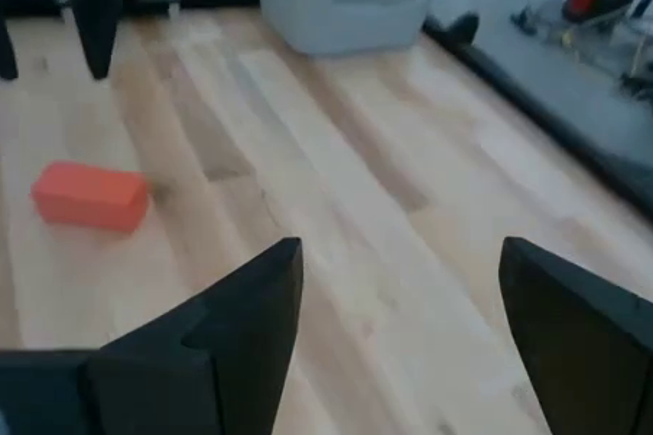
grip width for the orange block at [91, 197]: 38 mm
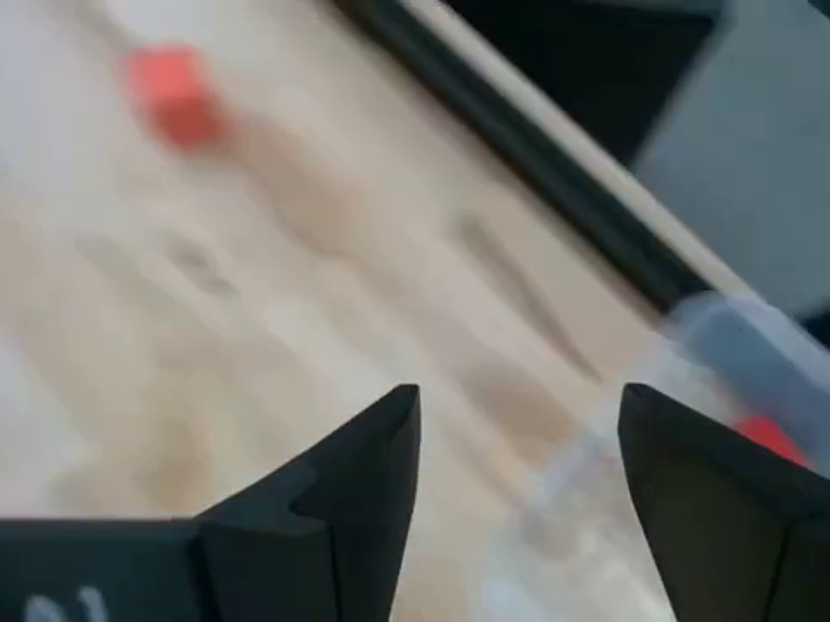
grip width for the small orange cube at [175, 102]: 34 mm
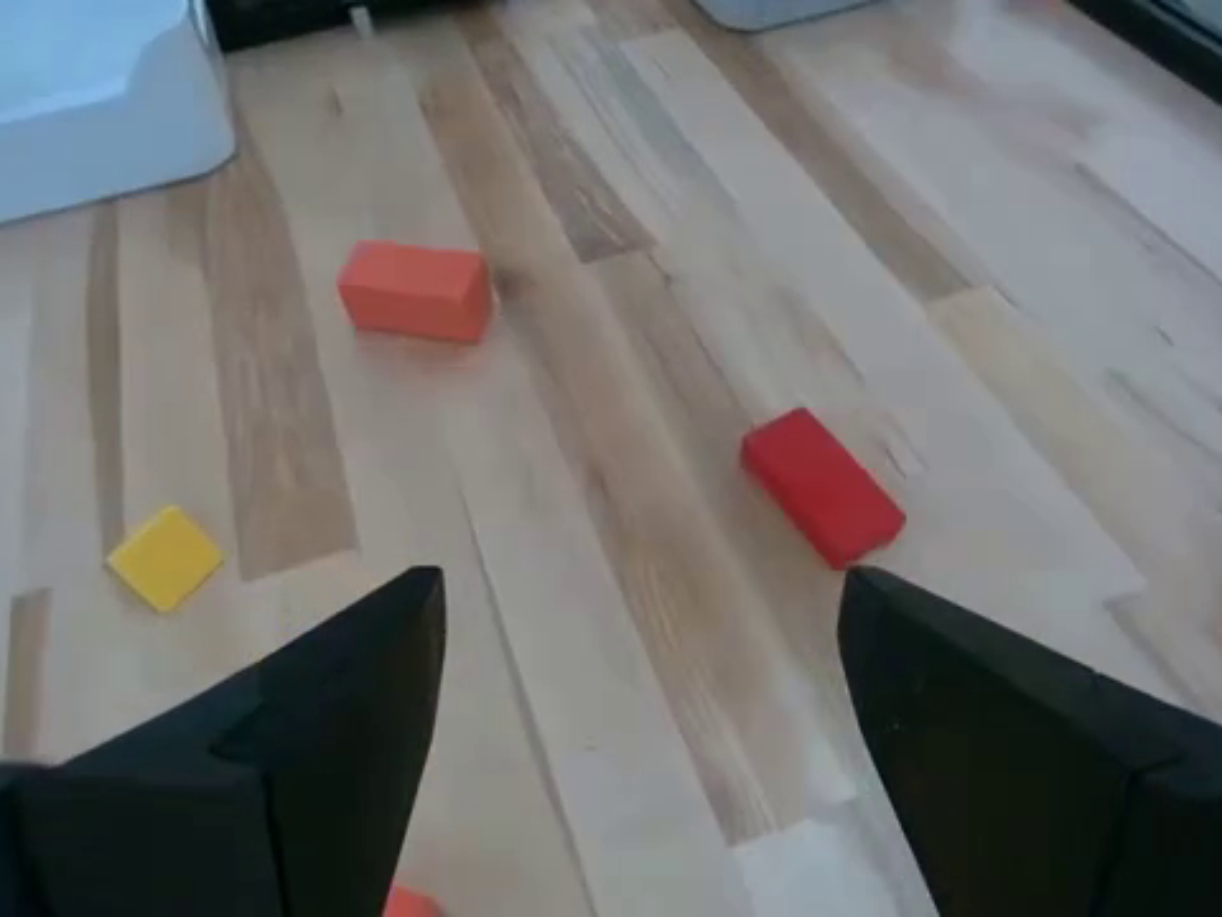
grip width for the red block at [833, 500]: 33 mm
